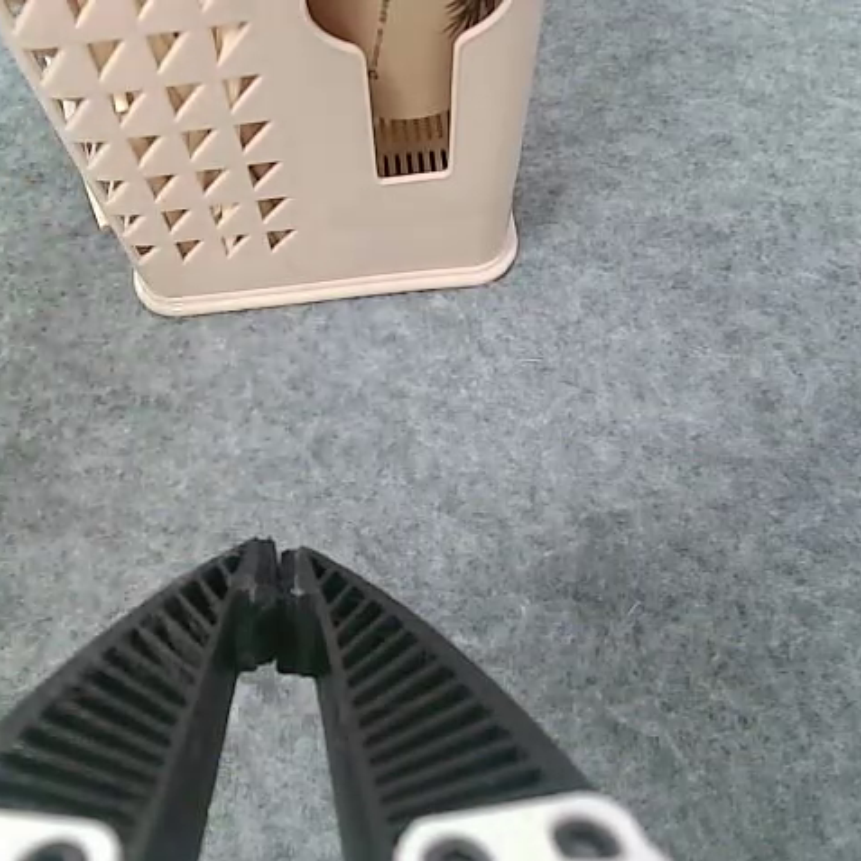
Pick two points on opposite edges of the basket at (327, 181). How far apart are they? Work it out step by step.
True size ≈ 13.5 cm
Edge pixels: (73, 157), (518, 157)
Size in pixels = 518 - 73 = 445 px
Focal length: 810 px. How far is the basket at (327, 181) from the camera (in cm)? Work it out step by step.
Distance from the camera = focal length · true size / size in pixels = 810 · 13.5 / 445 = 24.6 cm
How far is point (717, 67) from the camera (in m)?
0.33
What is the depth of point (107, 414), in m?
0.29
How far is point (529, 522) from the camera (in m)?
0.26
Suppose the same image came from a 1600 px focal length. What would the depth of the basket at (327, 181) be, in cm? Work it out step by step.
Distance from the camera = focal length · true size / size in pixels = 1600 · 13.5 / 445 = 48.5 cm
